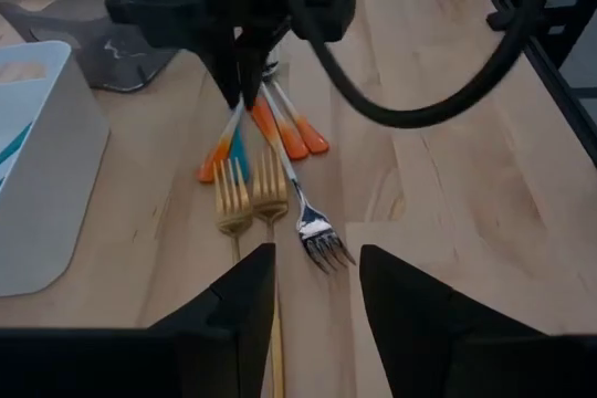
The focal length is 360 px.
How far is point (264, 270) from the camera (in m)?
0.086
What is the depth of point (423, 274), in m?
0.084
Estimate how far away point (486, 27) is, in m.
0.400
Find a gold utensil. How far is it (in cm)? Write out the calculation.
Location: (233, 206)
Edge pixels: (215, 211), (252, 209)
Apparent size = √((252 - 215)² + (211 - 209)²) = 37 px
Physical size ≈ 2.9 cm
Distance = focal length · physical size / apparent size = 360 · 2.9 / 37 = 28.2 cm
